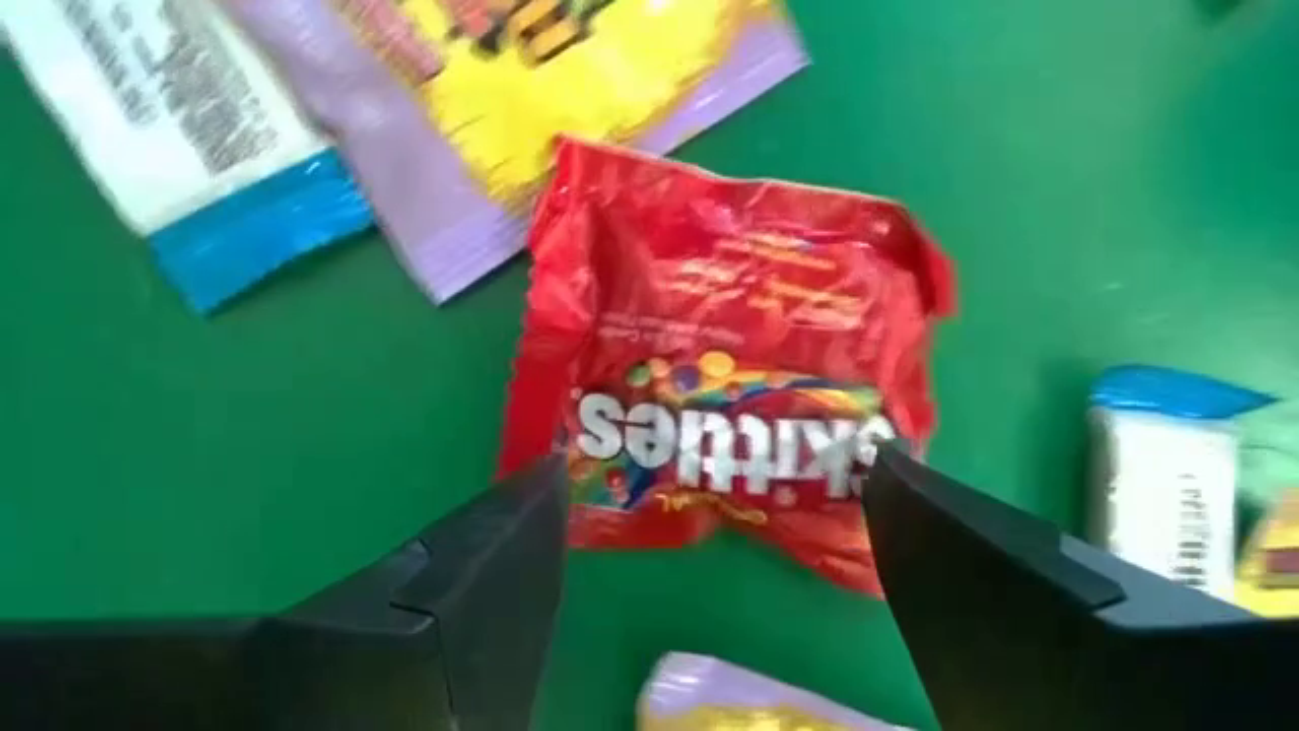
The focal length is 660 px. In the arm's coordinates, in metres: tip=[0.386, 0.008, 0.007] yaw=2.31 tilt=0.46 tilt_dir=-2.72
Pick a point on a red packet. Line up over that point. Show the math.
Red packet: pixel (731, 386)
Spot straight below the gripper: (726, 481)
Error right in the image ≈ 0.000 m
Error up in the image ≈ 0.015 m
Image right, in the arm's axes = (cos(yaw), sin(yaw)) = (cos(2.31), sin(2.31)) = (-0.674, 0.739)
Image up, in the arm's axes = (-sin(yaw), cos(yaw)) = (-0.739, -0.674)
Move = error right × image right + error up × image up = 0.000 × (-0.674, 0.739) + 0.015 × (-0.739, -0.674) = (-0.011, -0.010) m
New position = tip + move = (0.386, 0.008) + (-0.011, -0.010) = (0.375, -0.002) m
Length of the move = √((-0.011)² + (-0.010)²) = 0.015 m
Lined up already (within 0.02 m)? 0.015 < 0.02, so yes
